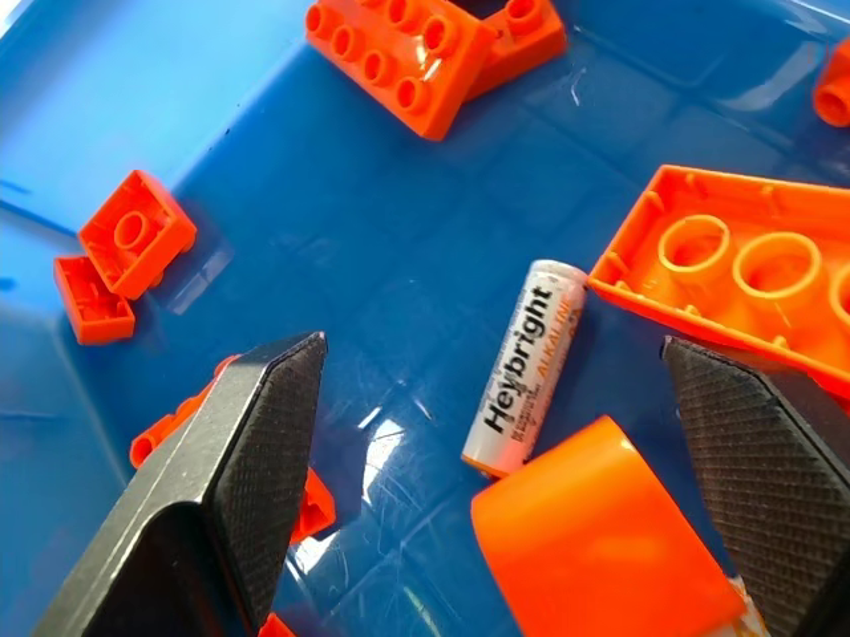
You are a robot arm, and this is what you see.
the orange plate brick at pixel column 743, row 266 distance from viewpoint: 10 centimeters
longest extent of the batteries at pixel column 525, row 365: 5 centimeters
the batteries at pixel column 525, row 365 depth from viewpoint: 12 centimeters
